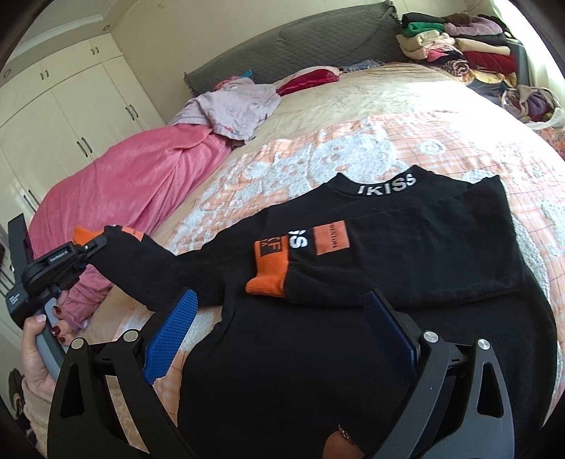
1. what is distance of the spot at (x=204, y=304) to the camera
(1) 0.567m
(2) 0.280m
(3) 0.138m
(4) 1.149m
2
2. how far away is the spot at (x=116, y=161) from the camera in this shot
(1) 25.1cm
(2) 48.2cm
2
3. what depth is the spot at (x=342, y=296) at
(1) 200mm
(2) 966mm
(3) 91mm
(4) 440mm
1
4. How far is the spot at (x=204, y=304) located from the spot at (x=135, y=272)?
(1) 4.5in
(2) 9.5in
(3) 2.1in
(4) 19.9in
1
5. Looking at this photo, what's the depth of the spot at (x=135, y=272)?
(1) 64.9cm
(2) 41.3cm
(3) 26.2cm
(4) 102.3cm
3
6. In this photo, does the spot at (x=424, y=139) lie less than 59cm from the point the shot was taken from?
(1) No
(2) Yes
2
